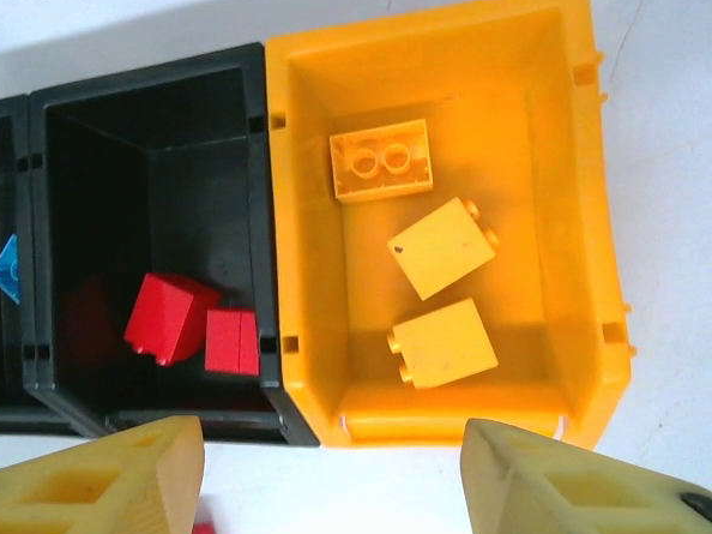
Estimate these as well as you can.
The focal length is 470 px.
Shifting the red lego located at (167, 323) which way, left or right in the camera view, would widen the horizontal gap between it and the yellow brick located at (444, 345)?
left

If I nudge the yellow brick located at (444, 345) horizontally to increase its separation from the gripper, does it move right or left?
right

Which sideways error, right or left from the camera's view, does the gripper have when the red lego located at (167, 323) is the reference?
right

